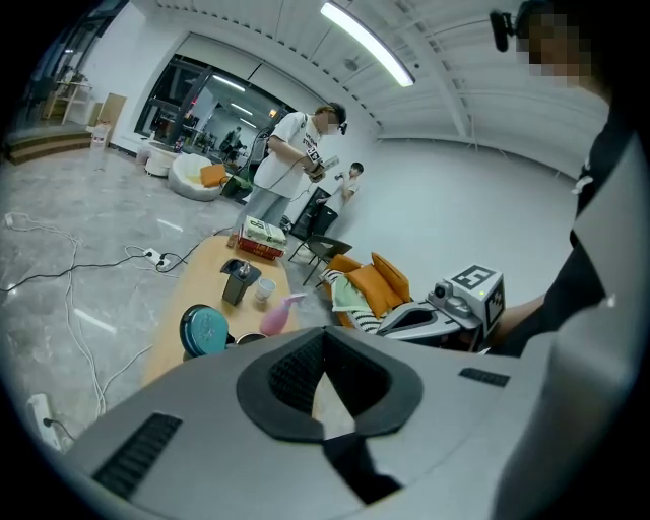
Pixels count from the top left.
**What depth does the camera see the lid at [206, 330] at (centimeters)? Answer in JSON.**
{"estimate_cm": 17.4}

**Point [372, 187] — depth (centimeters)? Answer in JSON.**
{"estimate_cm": 252.8}

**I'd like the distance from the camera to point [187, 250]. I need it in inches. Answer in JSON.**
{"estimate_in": 42.6}

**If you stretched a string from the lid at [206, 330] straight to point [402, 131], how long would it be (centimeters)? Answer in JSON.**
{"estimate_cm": 343.5}

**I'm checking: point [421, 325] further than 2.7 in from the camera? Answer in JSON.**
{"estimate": true}

